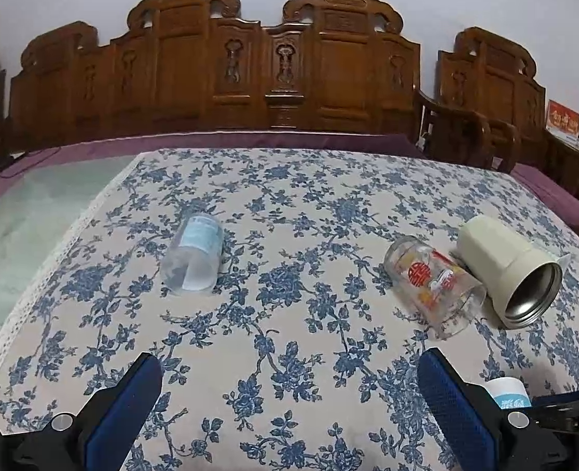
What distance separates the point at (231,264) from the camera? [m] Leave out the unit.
0.363
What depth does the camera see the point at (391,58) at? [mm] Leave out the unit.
1208
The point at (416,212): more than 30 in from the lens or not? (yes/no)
no
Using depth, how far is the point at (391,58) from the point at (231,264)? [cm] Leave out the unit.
128.6
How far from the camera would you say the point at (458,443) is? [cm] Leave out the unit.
7.0
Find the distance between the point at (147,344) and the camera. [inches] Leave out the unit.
10.2
